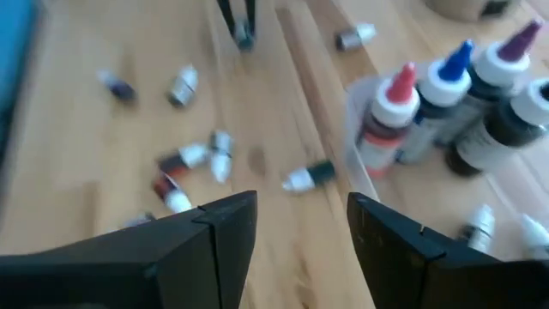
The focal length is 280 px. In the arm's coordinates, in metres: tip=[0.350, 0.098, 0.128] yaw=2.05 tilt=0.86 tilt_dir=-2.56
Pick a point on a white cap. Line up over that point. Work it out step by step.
White cap: pixel (528, 103)
Where the gripper would land: (310, 255)
Error right in the picture ≈ 0.143 m
Error up in the picture ≈ 0.077 m
Picture right, in the arm's axes = (cos(yaw), sin(yaw)) = (cos(2.05), sin(2.05)) = (-0.461, 0.887)
Picture up, in the arm's axes = (-sin(yaw), cos(yaw)) = (-0.887, -0.461)
Move = error right × picture right + error up × picture up = 0.143 × (-0.461, 0.887) + 0.077 × (-0.887, -0.461) = (-0.134, 0.091) m
Goal = tip + move = (0.350, 0.098) + (-0.134, 0.091) = (0.216, 0.189) m
Distance to move = √((-0.134)² + 0.091²) = 0.162 m
Already lined up (within 0.02 m)? 0.162 ≥ 0.02, so no
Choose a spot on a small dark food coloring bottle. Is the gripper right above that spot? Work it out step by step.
Small dark food coloring bottle: pixel (509, 128)
Where the gripper would land: (310, 255)
Error right in the picture ≈ 0.139 m
Error up in the picture ≈ 0.070 m
Picture right, in the arm's axes = (cos(yaw), sin(yaw)) = (cos(2.05), sin(2.05)) = (-0.461, 0.887)
Picture up, in the arm's axes = (-sin(yaw), cos(yaw)) = (-0.887, -0.461)
Move = error right × picture right + error up × picture up = 0.139 × (-0.461, 0.887) + 0.070 × (-0.887, -0.461) = (-0.126, 0.091) m
Goal = tip + move = (0.350, 0.098) + (-0.126, 0.091) = (0.224, 0.189) m
Distance to move = √((-0.126)² + 0.091²) = 0.155 m
Lined up (within 0.02 m)? 0.155 ≥ 0.02, so no
